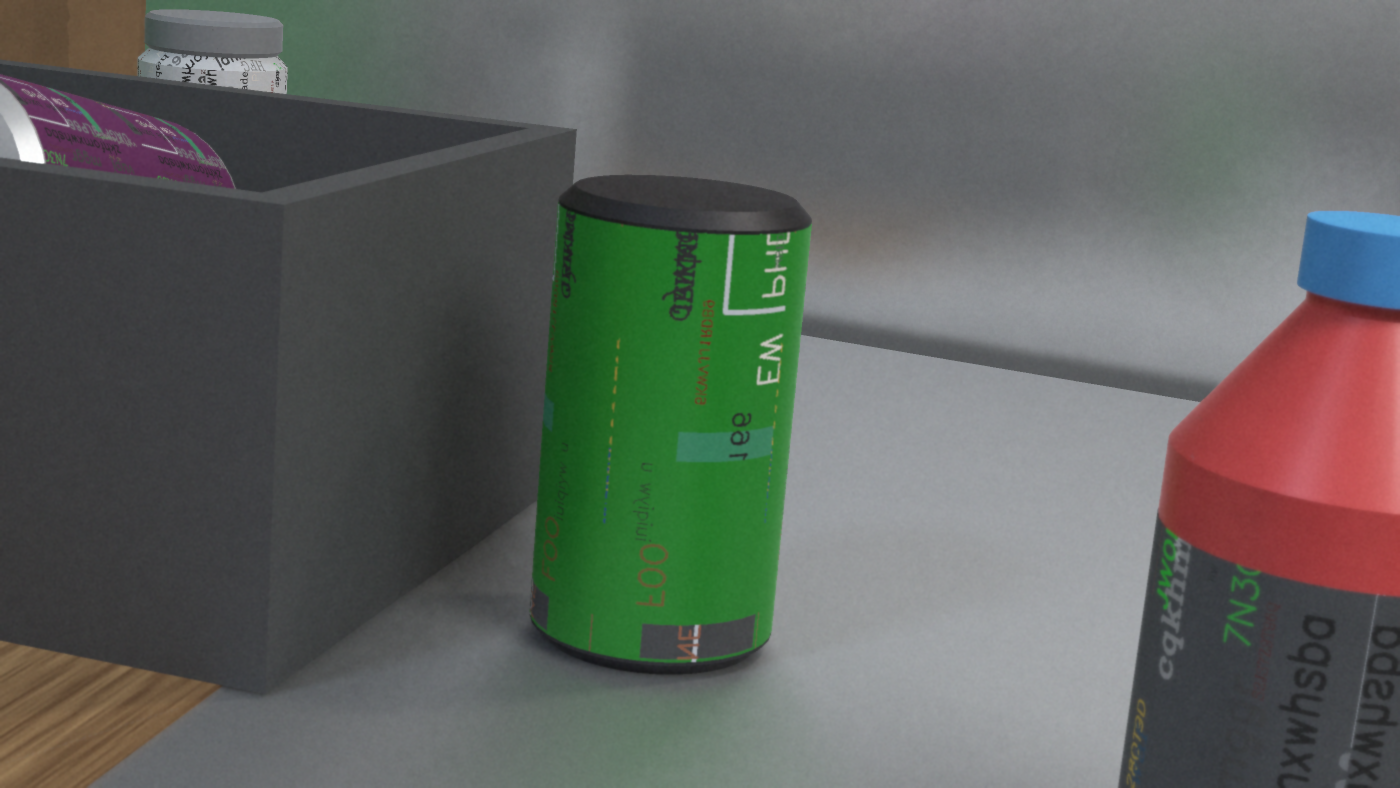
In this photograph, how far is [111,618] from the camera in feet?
1.693

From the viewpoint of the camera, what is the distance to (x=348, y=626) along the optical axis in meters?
0.550

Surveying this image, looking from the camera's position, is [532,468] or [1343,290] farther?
[532,468]

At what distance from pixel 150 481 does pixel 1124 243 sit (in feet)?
1.783

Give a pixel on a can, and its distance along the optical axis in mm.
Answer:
(667, 420), 524 mm

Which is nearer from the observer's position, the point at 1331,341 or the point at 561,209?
the point at 1331,341

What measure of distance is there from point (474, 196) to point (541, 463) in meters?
0.086

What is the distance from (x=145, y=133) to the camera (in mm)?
611

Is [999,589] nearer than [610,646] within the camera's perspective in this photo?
No

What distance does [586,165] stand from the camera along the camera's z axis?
3.376 feet

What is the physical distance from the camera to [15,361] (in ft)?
1.668

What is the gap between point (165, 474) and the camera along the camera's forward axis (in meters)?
0.503

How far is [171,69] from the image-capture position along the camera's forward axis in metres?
0.881

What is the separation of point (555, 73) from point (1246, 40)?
0.331m

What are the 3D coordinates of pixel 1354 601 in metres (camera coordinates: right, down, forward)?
(0.115, 0.037, 0.369)

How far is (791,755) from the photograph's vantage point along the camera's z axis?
0.501 meters

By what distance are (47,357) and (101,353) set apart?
0.015 metres

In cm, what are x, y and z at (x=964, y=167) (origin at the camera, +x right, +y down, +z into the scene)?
(12.1, -10.3, 95.6)
